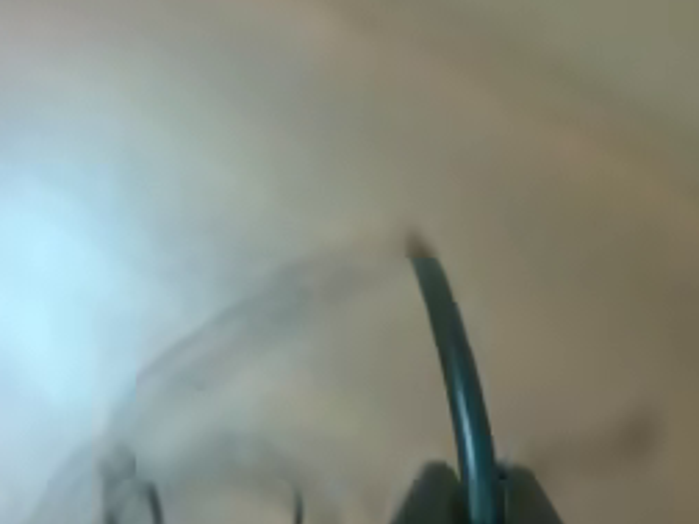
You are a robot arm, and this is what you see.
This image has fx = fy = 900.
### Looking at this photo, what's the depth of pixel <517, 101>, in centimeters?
56 centimeters from the camera.

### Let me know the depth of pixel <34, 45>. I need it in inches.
The camera is 24 inches from pixel <34, 45>.

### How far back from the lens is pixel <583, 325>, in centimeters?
The camera is 49 centimeters from pixel <583, 325>.

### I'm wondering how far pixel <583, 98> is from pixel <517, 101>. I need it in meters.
Close to 0.04 meters.

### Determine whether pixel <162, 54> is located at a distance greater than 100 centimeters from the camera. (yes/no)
no

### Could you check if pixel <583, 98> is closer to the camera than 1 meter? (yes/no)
yes

